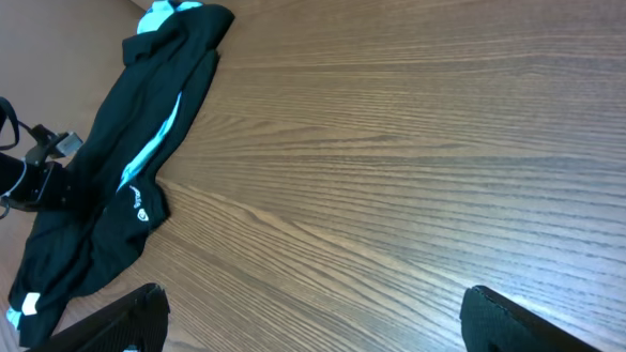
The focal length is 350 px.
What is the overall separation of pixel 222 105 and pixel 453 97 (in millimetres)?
352

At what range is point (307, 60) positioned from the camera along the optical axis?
494 millimetres

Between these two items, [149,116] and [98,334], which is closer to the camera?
[98,334]

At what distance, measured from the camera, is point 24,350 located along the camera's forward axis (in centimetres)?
55.8

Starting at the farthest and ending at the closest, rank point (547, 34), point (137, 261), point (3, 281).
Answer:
point (3, 281) > point (137, 261) > point (547, 34)

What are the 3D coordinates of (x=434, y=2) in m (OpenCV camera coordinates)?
(0.148, -0.211, 0.418)

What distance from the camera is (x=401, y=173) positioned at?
34.9 cm

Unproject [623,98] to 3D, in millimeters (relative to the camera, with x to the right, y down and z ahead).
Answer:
(250, -62, 277)

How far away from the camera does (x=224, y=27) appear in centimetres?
63.9

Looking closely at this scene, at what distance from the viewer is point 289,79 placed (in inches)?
19.56

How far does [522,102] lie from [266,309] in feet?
1.055

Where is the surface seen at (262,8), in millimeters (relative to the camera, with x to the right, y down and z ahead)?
(-89, -299, 615)

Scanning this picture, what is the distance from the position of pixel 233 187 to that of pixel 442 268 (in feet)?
0.923

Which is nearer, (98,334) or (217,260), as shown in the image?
(98,334)

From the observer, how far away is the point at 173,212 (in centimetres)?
50.5

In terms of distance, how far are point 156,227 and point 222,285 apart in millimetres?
171

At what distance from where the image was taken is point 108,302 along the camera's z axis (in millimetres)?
500

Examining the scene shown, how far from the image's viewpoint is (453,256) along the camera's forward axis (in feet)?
0.963

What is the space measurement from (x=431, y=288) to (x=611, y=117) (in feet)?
0.655

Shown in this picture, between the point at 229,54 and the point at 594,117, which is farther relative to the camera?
the point at 229,54

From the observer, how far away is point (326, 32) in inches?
19.61

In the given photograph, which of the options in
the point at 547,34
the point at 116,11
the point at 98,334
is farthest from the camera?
the point at 116,11

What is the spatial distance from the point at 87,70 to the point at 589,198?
3.357 feet
